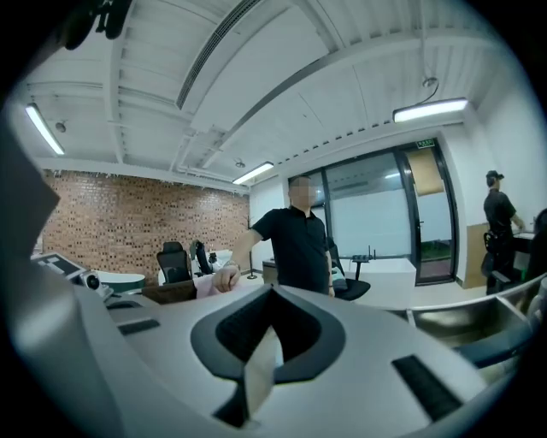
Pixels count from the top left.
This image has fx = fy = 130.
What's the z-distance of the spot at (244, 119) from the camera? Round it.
1.6 m

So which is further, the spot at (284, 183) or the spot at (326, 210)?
the spot at (284, 183)

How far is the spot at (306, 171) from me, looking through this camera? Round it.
3.3 m

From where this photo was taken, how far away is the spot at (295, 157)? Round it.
3.0 m

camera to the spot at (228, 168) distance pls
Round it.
3.3 m

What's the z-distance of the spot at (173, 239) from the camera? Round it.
3.0 m

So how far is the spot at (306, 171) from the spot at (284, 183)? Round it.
0.7 m

